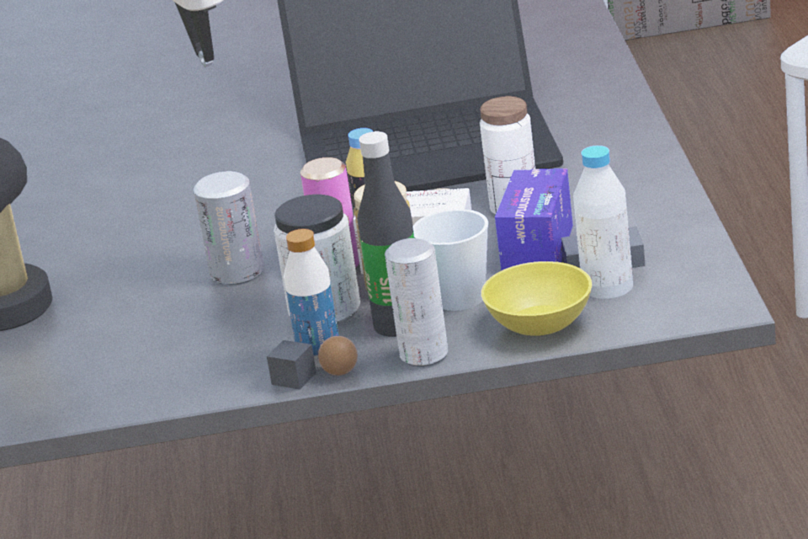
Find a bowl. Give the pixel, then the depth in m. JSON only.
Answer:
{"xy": [537, 296], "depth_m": 2.422}

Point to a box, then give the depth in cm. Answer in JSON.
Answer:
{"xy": [534, 217], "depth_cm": 245.6}

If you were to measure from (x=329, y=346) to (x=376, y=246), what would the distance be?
12.3 centimetres

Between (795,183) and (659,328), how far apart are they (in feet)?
3.782

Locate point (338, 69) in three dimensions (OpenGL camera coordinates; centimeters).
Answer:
(-8.8, 26.9, -289.8)

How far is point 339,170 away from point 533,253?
0.244m

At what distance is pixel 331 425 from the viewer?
343.1cm

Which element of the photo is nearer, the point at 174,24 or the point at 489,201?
the point at 489,201

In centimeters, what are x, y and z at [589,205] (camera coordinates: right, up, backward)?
(20.4, 7.1, -237.2)

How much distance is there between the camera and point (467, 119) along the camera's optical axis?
113.26 inches

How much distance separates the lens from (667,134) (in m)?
2.787

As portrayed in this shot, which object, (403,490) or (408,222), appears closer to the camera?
(408,222)

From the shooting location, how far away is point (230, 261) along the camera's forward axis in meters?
2.546

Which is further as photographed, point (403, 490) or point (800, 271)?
point (800, 271)

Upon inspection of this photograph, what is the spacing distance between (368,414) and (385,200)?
3.775ft

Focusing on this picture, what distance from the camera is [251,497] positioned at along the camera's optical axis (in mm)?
3276

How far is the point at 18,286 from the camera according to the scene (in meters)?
2.548

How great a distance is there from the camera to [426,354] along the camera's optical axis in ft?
7.642

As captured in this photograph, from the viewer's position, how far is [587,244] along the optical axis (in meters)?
2.399
